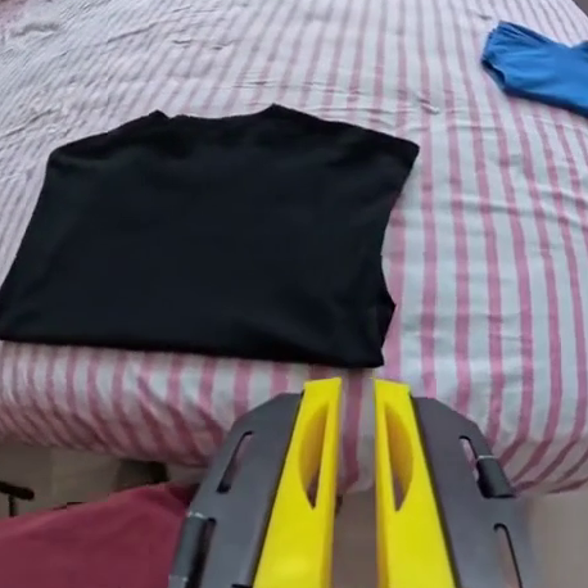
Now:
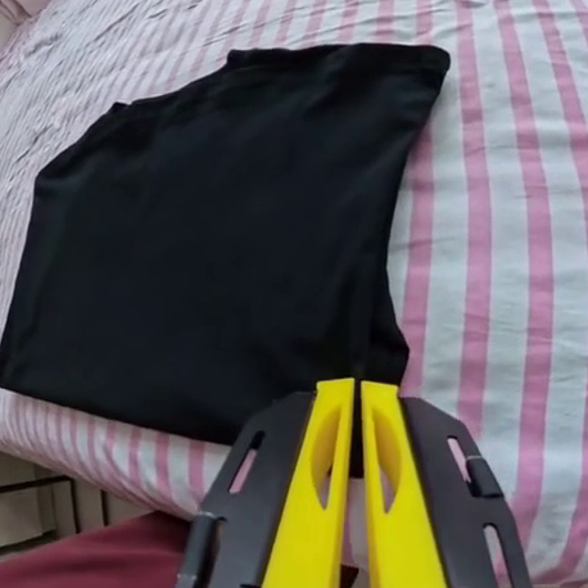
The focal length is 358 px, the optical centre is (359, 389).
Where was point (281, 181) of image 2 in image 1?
[312, 204]
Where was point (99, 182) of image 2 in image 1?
[137, 171]
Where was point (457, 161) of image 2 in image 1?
[418, 211]
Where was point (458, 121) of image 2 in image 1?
[419, 188]
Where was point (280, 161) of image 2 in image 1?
[310, 191]
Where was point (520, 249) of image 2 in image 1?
[451, 261]
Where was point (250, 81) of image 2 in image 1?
[286, 131]
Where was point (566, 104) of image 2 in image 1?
[480, 187]
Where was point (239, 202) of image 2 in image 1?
[281, 211]
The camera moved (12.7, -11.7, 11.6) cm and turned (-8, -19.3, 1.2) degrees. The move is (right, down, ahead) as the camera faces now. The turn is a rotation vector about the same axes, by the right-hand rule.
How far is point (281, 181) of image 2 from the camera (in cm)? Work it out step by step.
In image 1: (312, 204)
Lens distortion: too large to triangulate
Depth ≈ 24.4 cm
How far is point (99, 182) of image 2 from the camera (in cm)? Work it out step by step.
In image 1: (137, 171)
Lens distortion: too large to triangulate
Depth ≈ 31.6 cm
